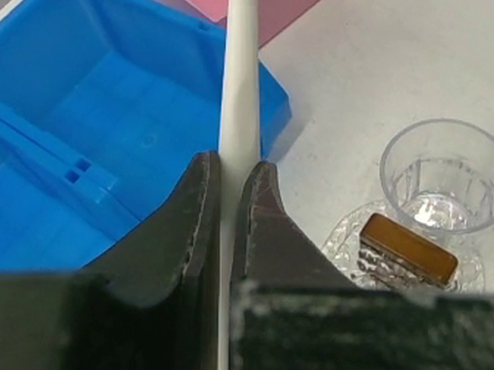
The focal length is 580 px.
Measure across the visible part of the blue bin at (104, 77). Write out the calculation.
Real size ≈ 14.6 cm
Opposite edges: (51, 152), (157, 3)
Apparent size = √((157 − 51)² + (152 − 3)²) = 183 px
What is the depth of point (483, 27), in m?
0.542
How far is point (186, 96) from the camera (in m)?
0.549
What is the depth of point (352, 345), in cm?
3.1
